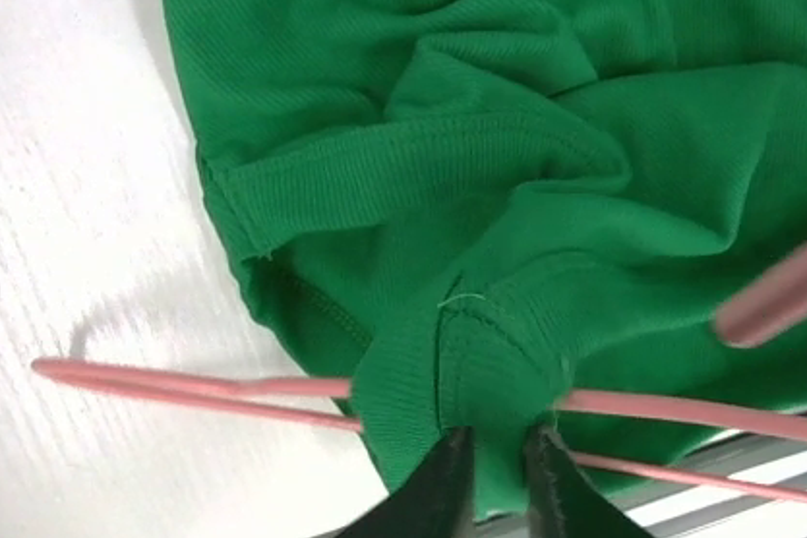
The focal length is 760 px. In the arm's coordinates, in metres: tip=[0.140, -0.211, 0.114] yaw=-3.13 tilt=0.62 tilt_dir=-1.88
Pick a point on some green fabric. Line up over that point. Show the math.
Green fabric: pixel (511, 124)
Spot straight below the gripper: (492, 435)
Offset right in the image ~ 0.018 m
Offset up in the image ~ 0.061 m
Image right, in the arm's axes = (cos(yaw), sin(yaw)) = (cos(-3.13), sin(-3.13)) = (-1.000, -0.012)
Image up, in the arm's axes = (-sin(yaw), cos(yaw)) = (0.012, -1.000)
Move = offset right * image right + offset up * image up = 0.018 * (-1.000, -0.012) + 0.061 * (0.012, -1.000) = (-0.017, -0.061) m
Goal = tip + move = (0.140, -0.211) + (-0.017, -0.061) = (0.123, -0.272) m
Distance to move = sqrt((-0.017)**2 + (-0.061)**2) = 0.063 m
Already lined up (within 0.02 m)? 0.063 >= 0.02, so no
